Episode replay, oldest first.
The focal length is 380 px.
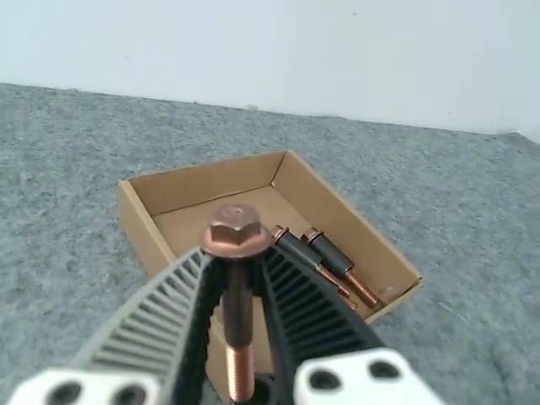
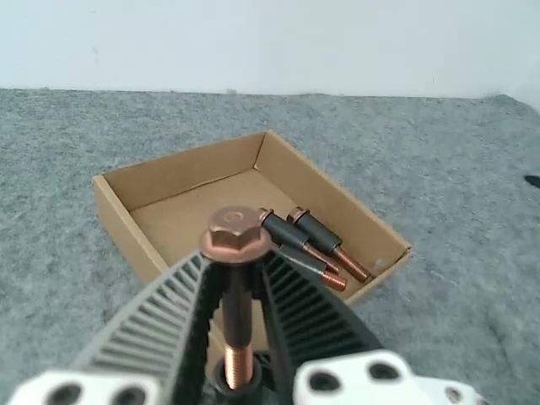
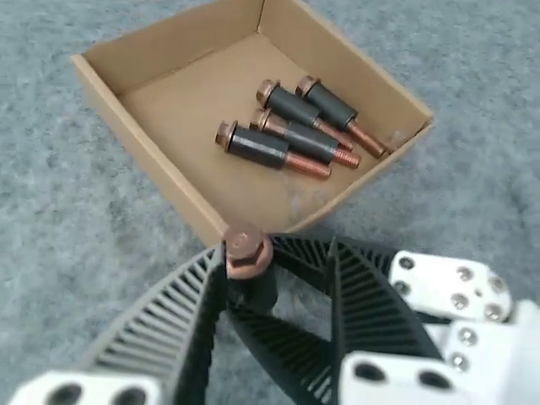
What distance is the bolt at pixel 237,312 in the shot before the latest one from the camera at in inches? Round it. About 5 inches
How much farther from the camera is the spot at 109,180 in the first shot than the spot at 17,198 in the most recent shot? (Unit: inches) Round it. 4 inches
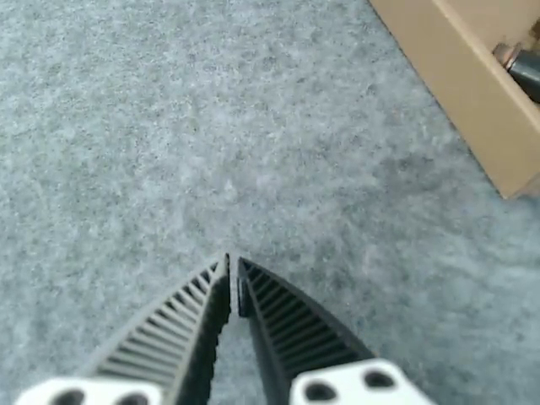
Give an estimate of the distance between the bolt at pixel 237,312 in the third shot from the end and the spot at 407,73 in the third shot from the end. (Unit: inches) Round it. About 21 inches
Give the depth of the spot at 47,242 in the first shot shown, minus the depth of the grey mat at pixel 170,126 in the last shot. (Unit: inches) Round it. 2 inches
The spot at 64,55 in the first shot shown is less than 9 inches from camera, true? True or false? False
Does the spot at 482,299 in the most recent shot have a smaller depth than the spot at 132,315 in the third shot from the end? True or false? False
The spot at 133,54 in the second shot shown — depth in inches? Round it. About 16 inches
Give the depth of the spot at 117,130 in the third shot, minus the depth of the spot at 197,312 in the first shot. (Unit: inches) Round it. 5 inches
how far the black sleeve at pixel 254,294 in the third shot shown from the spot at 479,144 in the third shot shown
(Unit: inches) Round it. About 9 inches
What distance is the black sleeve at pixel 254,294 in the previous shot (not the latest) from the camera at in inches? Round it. About 6 inches
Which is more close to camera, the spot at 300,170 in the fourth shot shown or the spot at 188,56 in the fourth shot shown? The spot at 300,170 in the fourth shot shown
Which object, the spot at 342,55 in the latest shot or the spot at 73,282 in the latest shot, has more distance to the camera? The spot at 342,55 in the latest shot
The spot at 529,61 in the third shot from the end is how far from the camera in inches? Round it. About 25 inches
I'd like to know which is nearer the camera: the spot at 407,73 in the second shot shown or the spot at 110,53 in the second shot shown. The spot at 110,53 in the second shot shown
